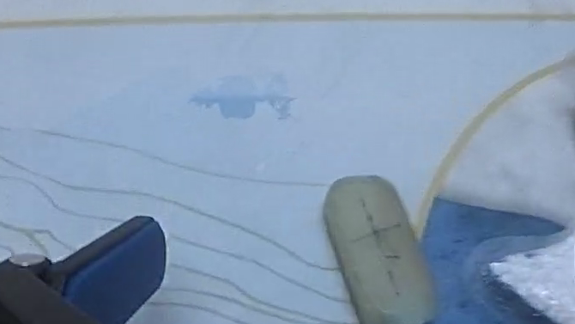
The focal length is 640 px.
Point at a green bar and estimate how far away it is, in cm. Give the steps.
Position in the image: (381, 271)
Edges: (340, 271), (420, 242)
Size in the image = sqrt((420 - 340)^2 + (271 - 242)^2) = 85 px
Actual size ≈ 2.5 cm
Distance = focal length * actual size / size in the image = 640 * 2.5 / 85 = 18.8 cm
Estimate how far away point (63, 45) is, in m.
0.23
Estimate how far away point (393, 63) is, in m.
0.24
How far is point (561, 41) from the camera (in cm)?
26.5
